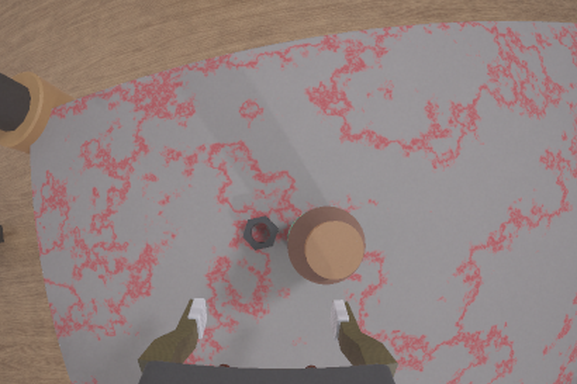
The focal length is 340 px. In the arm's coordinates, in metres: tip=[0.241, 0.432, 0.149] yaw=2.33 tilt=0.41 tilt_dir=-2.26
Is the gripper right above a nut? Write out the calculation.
Nut: pixel (249, 232)
Going straight down, the gripper lands at: (275, 280)
Offset right in the picture ≈ -0.021 m
Offset up in the picture ≈ 0.042 m
Picture right, in the arm's axes = (cos(yaw), sin(yaw)) = (cos(2.33), sin(2.33)) = (-0.688, 0.725)
Picture up, in the arm's axes = (-sin(yaw), cos(yaw)) = (-0.725, -0.688)
Move = offset right × picture right + offset up × picture up = -0.021 × (-0.688, 0.725) + 0.042 × (-0.725, -0.688) = (-0.016, -0.044) m
Target = tip + move = (0.241, 0.432) + (-0.016, -0.044) = (0.225, 0.388) m
Distance to move = √((-0.016)² + (-0.044)²) = 0.047 m
Lined up (within 0.02 m)? 0.047 ≥ 0.02, so no
